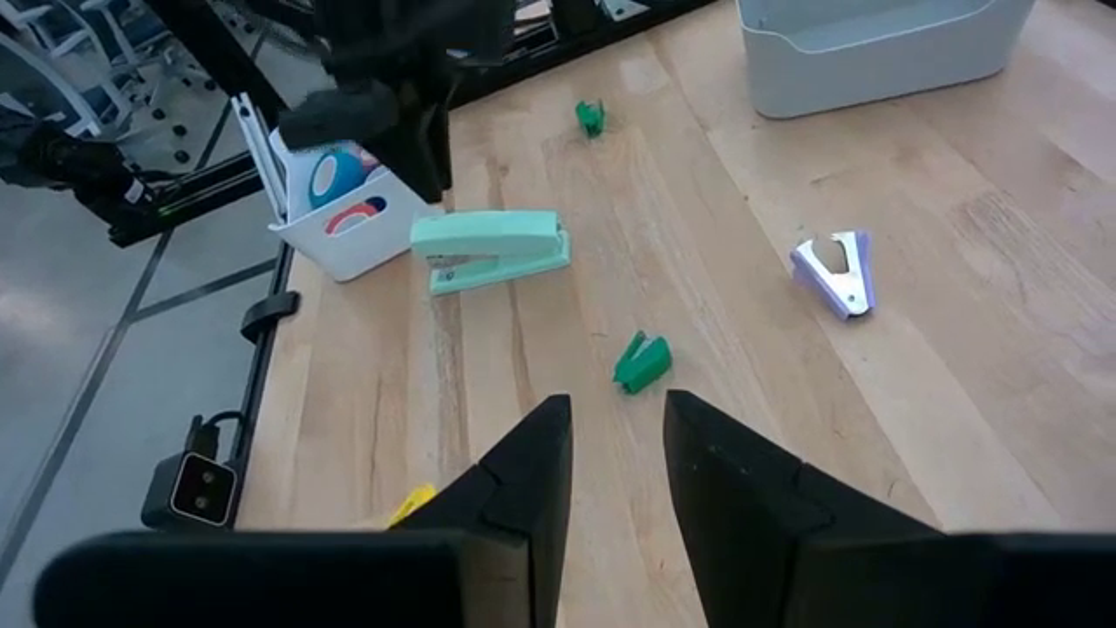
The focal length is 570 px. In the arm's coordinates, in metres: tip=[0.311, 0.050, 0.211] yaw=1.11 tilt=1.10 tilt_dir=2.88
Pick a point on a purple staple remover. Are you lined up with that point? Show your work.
Purple staple remover: pixel (836, 281)
Spot straight below the gripper: below the image
Error right in the image ~ 0.092 m
Error up in the image ~ 0.181 m
Image right, in the arm's axes = (cos(yaw), sin(yaw)) = (cos(1.11), sin(1.11)) = (0.445, 0.896)
Image up, in the arm's axes = (-sin(yaw), cos(yaw)) = (-0.896, 0.445)
Move = error right * image right + error up * image up = 0.092 * (0.445, 0.896) + 0.181 * (-0.896, 0.445) = (-0.121, 0.163) m
New position = tip + move = (0.311, 0.050) + (-0.121, 0.163) = (0.190, 0.213) m
Distance to move = sqrt((-0.121)**2 + 0.163**2) = 0.203 m
Lined up (within 0.02 m)? 0.203 >= 0.02, so no
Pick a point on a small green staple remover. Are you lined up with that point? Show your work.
Small green staple remover: pixel (644, 360)
Spot straight below the gripper: below the image
Error right in the image ~ -0.028 m
Error up in the image ~ 0.150 m
Image right, in the arm's axes = (cos(yaw), sin(yaw)) = (cos(1.11), sin(1.11)) = (0.445, 0.896)
Image up, in the arm's axes = (-sin(yaw), cos(yaw)) = (-0.896, 0.445)
Move = error right * image right + error up * image up = -0.028 * (0.445, 0.896) + 0.150 * (-0.896, 0.445) = (-0.147, 0.042) m
New position = tip + move = (0.311, 0.050) + (-0.147, 0.042) = (0.164, 0.092) m
Distance to move = sqrt((-0.147)**2 + 0.042**2) = 0.153 m
Lined up (within 0.02 m)? 0.153 >= 0.02, so no
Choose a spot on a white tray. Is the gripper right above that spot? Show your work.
White tray: pixel (344, 241)
Spot straight below the gripper: below the image
Error right in the image ~ -0.271 m
Error up in the image ~ 0.312 m
Image right, in the arm's axes = (cos(yaw), sin(yaw)) = (cos(1.11), sin(1.11)) = (0.445, 0.896)
Image up, in the arm's axes = (-sin(yaw), cos(yaw)) = (-0.896, 0.445)
Move = error right * image right + error up * image up = -0.271 * (0.445, 0.896) + 0.312 * (-0.896, 0.445) = (-0.400, -0.104) m
New position = tip + move = (0.311, 0.050) + (-0.400, -0.104) = (-0.089, -0.054) m
Distance to move = sqrt((-0.400)**2 + (-0.104)**2) = 0.413 m
Lined up (within 0.02 m)? 0.413 >= 0.02, so no
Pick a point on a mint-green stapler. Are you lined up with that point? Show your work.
Mint-green stapler: pixel (492, 248)
Spot straight below the gripper: below the image
Error right in the image ~ -0.128 m
Error up in the image ~ 0.260 m
Image right, in the arm's axes = (cos(yaw), sin(yaw)) = (cos(1.11), sin(1.11)) = (0.445, 0.896)
Image up, in the arm's axes = (-sin(yaw), cos(yaw)) = (-0.896, 0.445)
Move = error right * image right + error up * image up = -0.128 * (0.445, 0.896) + 0.260 * (-0.896, 0.445) = (-0.290, 0.001) m
New position = tip + move = (0.311, 0.050) + (-0.290, 0.001) = (0.021, 0.051) m
Distance to move = sqrt((-0.290)**2 + 0.001**2) = 0.290 m
Lined up (within 0.02 m)? 0.290 >= 0.02, so no
